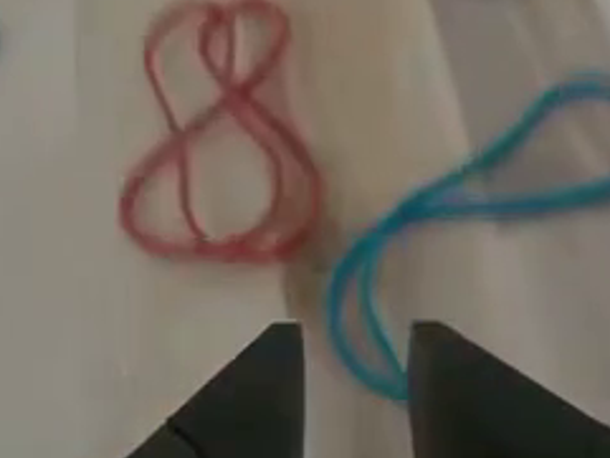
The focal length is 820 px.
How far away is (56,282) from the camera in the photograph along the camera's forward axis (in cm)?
17.6

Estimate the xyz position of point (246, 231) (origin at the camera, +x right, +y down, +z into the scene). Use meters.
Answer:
(-0.012, 0.000, 0.173)

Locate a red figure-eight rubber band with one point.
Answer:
(218, 132)

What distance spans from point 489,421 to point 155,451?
0.03 meters

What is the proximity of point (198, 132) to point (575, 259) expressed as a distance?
8.5 cm

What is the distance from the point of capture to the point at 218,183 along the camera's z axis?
0.18 m

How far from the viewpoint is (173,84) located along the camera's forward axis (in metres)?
0.19

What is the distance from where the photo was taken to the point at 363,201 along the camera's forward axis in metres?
0.17

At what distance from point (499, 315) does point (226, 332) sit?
5.3 cm

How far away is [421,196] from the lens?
0.17 m

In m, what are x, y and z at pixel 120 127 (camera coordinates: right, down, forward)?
(-0.043, -0.024, 0.191)

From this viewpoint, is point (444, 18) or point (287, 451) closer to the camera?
point (287, 451)

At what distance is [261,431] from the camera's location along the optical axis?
0.242 feet

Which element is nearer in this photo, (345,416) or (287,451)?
(287,451)

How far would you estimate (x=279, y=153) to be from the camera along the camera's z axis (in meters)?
0.18

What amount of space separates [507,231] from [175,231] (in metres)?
0.07

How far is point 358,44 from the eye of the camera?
7.43 inches
